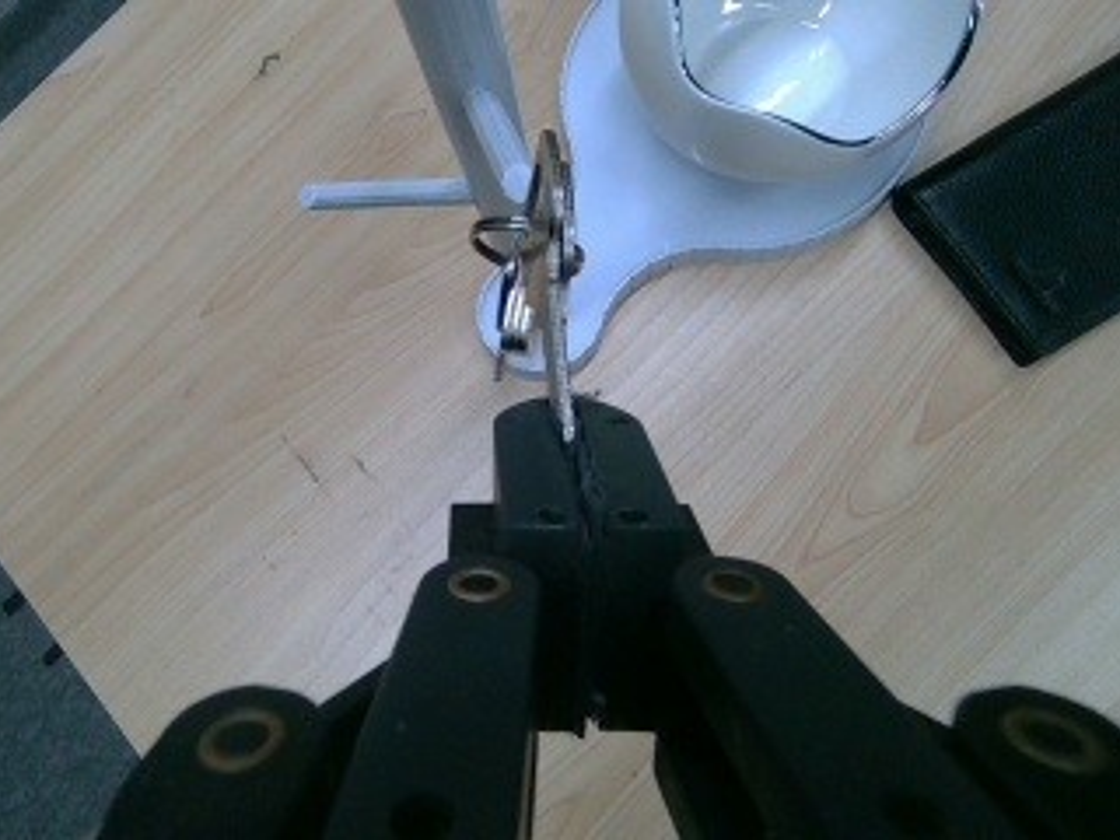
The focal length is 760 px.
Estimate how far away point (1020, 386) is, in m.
0.322
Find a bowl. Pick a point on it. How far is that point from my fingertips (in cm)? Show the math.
Where the fingertips would meet: at (548, 470), depth ≈ 11.4 cm
Bowl: at (785, 85), depth ≈ 34.4 cm
Ahead = object depth − fingertip depth = 34.4 − 11.4 = 23.0 cm
Right of the fingertips ≈ 12.8 cm
Down from the fingertips ≈ -16.0 cm
Distance = √(ahead² + right² + down²) = √(23.0² + 12.8² + (-16.0)²) = 30.8 cm
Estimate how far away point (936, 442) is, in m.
0.323
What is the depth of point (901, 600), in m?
0.313
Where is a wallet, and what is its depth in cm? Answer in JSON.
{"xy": [1062, 218], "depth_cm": 31.9}
